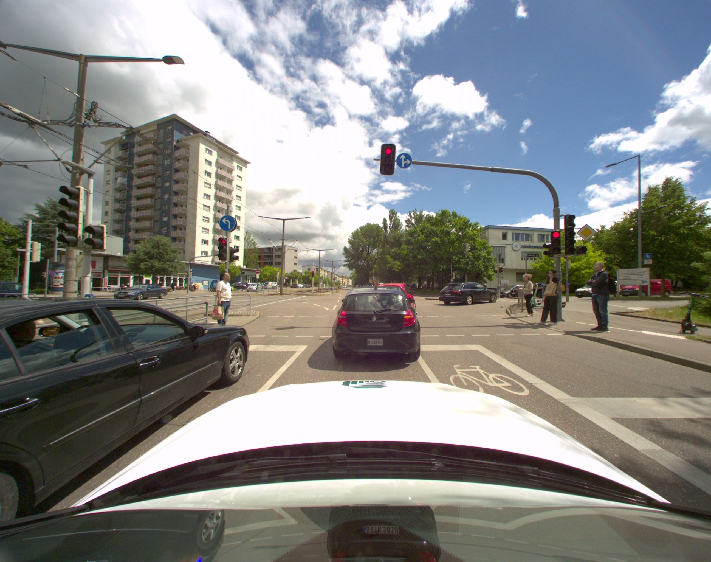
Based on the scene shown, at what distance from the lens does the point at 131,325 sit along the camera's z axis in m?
3.51

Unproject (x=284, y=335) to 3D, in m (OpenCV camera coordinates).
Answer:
(-2.16, 1.57, 7.56)

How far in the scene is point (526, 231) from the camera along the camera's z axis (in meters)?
42.7

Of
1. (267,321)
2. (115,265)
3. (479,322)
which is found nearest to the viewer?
(479,322)

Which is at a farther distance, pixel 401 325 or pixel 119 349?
pixel 401 325

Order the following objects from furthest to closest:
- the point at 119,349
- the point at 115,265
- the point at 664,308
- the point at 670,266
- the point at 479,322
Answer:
the point at 115,265, the point at 670,266, the point at 664,308, the point at 479,322, the point at 119,349

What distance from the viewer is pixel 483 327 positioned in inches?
336

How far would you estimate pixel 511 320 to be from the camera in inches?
390

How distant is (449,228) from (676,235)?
825 inches

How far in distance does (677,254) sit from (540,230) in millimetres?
26580

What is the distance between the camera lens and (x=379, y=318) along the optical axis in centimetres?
471

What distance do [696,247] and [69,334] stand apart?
3158 cm

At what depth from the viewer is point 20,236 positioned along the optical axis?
50772mm

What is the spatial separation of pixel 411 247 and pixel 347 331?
4236cm

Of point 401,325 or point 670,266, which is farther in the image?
point 670,266

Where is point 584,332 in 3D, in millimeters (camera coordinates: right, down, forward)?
(6124, 1419, 7260)

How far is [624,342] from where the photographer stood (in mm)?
5787

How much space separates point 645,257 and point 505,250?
76.7 feet

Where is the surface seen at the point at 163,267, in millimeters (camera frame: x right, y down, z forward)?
(-31400, -1899, 42455)

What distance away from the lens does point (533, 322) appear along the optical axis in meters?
9.15

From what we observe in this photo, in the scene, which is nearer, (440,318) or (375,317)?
(375,317)

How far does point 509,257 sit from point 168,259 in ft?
180

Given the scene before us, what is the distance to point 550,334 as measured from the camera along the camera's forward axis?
24.1 feet
